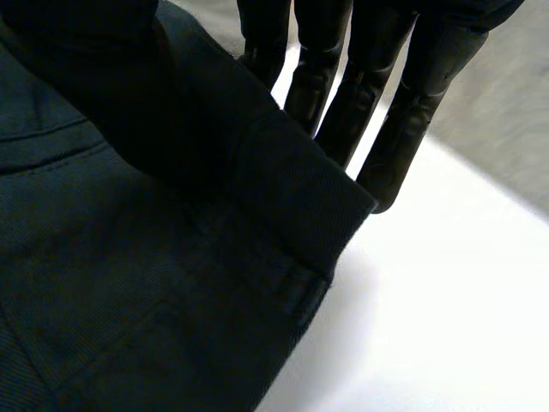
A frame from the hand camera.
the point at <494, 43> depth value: 46.6 cm
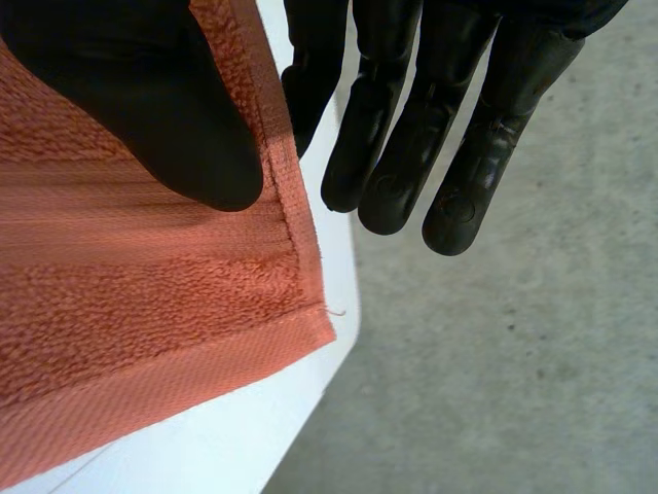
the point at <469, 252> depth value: 53.9 cm
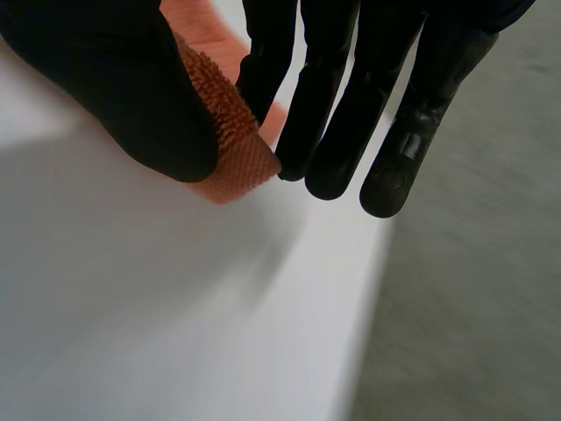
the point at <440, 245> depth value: 66.2 cm
